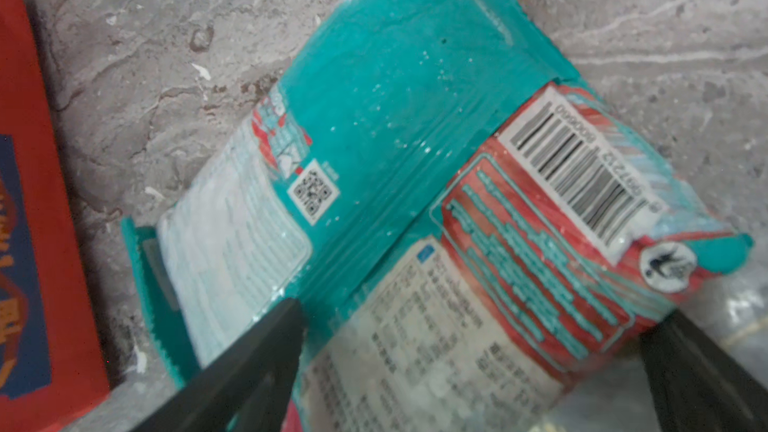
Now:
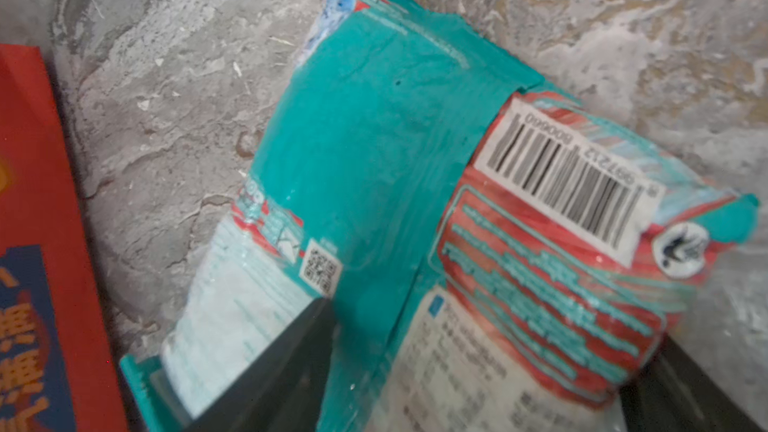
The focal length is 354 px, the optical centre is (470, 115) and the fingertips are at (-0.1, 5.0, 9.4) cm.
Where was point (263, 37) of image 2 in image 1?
out of view
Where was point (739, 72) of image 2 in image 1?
out of view
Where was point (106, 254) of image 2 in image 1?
[75, 156]
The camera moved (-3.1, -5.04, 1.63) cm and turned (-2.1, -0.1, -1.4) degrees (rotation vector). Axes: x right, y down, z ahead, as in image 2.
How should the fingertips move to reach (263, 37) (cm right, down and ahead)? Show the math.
Same point in image 1: out of view, so can't triangulate
Depth by eye ~ 13.9 cm
Right of the camera ~ -8.1 cm
Down from the camera ~ -2.9 cm
From the fingertips = (right, down, depth) - fingertips = (-8.1, -2.9, 13.9) - (-0.1, 5.0, 9.4) = (-8.0, -7.9, 4.5) cm
Between the fingers? no
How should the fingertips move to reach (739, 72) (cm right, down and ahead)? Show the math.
Same point in image 1: out of view, so can't triangulate
Depth by eye ~ 9.3 cm
Right of the camera = (x - centre x) * depth / focal length = (739 - 470) * 9.3 / 354 = 7.1 cm
Down from the camera = (y - centre y) * depth / focal length = (72 - 115) * 9.3 / 354 = -1.1 cm
From the fingertips = (right, down, depth) - fingertips = (7.1, -1.1, 9.3) - (-0.1, 5.0, 9.4) = (7.2, -6.1, -0.1) cm
Between the fingers? no
